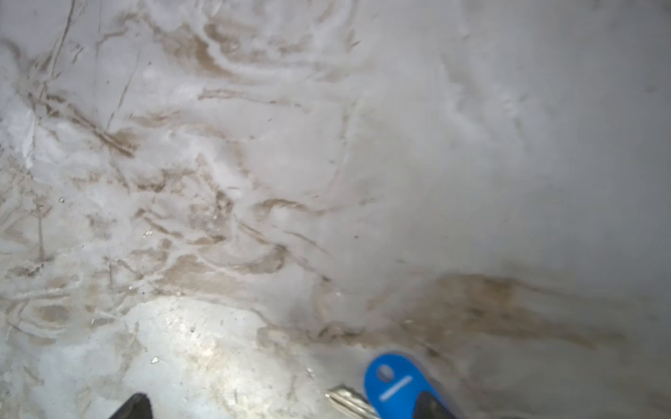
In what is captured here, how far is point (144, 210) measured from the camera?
0.15 metres

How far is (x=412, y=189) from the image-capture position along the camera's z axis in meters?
0.13

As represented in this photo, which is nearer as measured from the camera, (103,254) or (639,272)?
(639,272)

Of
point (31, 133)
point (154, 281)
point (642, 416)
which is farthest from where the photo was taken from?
point (31, 133)

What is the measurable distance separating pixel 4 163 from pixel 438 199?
25.3cm

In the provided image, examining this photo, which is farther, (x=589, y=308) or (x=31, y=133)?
(x=31, y=133)

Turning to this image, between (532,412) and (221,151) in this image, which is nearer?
(532,412)

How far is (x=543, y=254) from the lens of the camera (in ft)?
0.41

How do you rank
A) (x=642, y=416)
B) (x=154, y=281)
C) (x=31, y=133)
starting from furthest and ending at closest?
1. (x=31, y=133)
2. (x=154, y=281)
3. (x=642, y=416)

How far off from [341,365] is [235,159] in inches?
3.82

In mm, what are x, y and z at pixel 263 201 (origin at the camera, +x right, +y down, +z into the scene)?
(-33, -3, 142)

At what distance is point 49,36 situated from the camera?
0.17 meters

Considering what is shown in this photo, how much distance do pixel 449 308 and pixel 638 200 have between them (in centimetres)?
6.7

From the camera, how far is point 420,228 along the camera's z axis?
13.1 cm

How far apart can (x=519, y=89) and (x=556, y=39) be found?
0.02m

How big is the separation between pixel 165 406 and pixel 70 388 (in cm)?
6.3

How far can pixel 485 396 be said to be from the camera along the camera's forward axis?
0.398 ft

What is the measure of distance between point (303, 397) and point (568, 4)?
0.17 m

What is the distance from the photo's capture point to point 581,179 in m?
0.13

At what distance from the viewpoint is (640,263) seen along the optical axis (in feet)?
0.40

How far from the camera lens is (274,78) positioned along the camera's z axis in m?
0.15

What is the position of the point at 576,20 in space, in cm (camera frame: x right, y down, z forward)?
(8.3, -6.2, 13.2)

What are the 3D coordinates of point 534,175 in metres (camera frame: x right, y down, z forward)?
(0.069, -0.011, 0.128)
